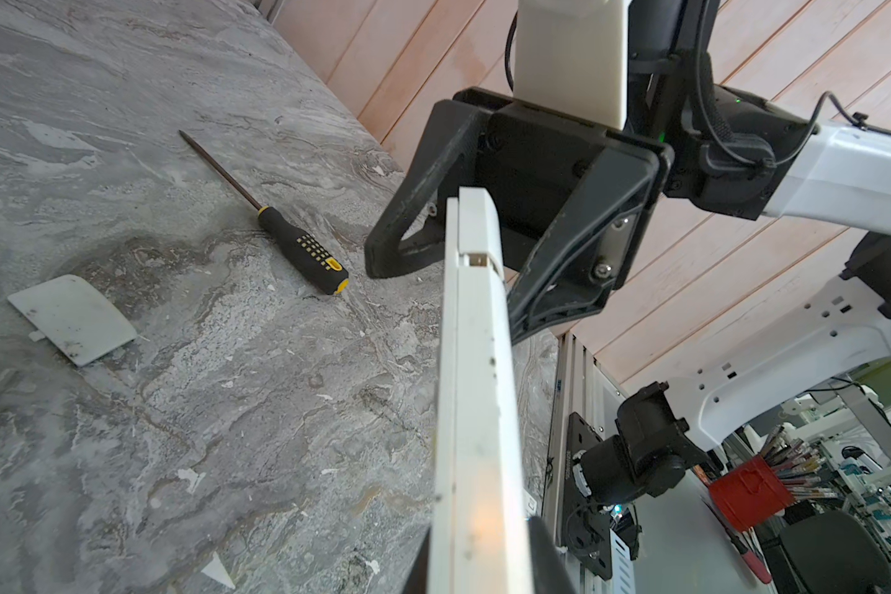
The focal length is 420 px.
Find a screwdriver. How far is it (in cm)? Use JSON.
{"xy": [304, 252], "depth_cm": 36.6}
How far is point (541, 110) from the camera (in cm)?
18.5
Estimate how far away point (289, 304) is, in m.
0.348
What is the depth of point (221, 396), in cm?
26.8
